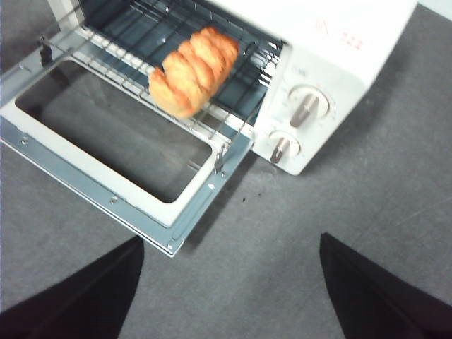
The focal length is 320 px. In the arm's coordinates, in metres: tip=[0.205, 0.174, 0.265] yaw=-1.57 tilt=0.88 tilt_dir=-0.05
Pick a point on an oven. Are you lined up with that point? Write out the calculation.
Oven: pixel (332, 34)
Where the gripper would land if it went straight down: (214, 308)
Error right in the image ≈ 0.075 m
Error up in the image ≈ 0.167 m
Image right, in the arm's axes = (cos(yaw), sin(yaw)) = (cos(-1.57), sin(-1.57)) = (0.001, -1.000)
Image up, in the arm's axes = (-sin(yaw), cos(yaw)) = (1.000, 0.001)
Move = error right · image right + error up · image up = 0.075 · (0.001, -1.000) + 0.167 · (1.000, 0.001) = (0.167, -0.075) m
Goal = tip + move = (0.205, 0.174) + (0.167, -0.075) = (0.372, 0.099) m
Length of the move = √(0.167² + (-0.075)²) = 0.183 m
Lined up (within 0.02 m)? 0.183 ≥ 0.02, so no
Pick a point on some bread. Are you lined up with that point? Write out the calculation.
Bread: pixel (193, 67)
Where the gripper would land if it went straight down: (214, 308)
Error right in the image ≈ -0.032 m
Error up in the image ≈ 0.206 m
Image right, in the arm's axes = (cos(yaw), sin(yaw)) = (cos(-1.57), sin(-1.57)) = (0.001, -1.000)
Image up, in the arm's axes = (-sin(yaw), cos(yaw)) = (1.000, 0.001)
Move = error right · image right + error up · image up = -0.032 · (0.001, -1.000) + 0.206 · (1.000, 0.001) = (0.206, 0.032) m
Goal = tip + move = (0.205, 0.174) + (0.206, 0.032) = (0.411, 0.206) m
Length of the move = √(0.206² + 0.032²) = 0.208 m
Lined up (within 0.02 m)? 0.208 ≥ 0.02, so no
